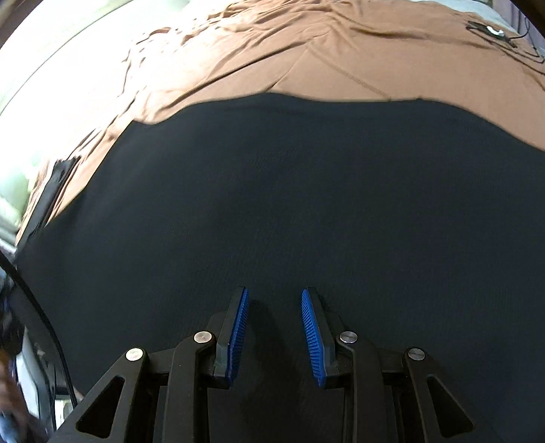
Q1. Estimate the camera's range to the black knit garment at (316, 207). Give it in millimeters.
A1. 143 millimeters

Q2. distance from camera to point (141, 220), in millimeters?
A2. 167 millimeters

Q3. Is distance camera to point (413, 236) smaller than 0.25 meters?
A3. yep

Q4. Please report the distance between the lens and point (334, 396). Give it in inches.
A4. 3.5 inches

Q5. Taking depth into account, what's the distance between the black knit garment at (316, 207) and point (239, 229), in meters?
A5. 0.049 meters

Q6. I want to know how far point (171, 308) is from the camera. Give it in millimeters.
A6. 132 millimeters

